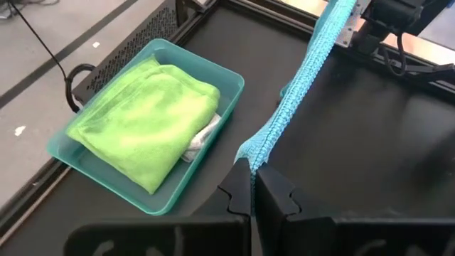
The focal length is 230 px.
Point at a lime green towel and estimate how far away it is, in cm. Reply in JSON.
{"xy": [136, 127], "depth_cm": 34.2}
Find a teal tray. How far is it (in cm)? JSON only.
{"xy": [65, 148], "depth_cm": 32.2}
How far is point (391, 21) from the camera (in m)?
0.441
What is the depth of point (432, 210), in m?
0.379
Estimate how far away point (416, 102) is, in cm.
48.1
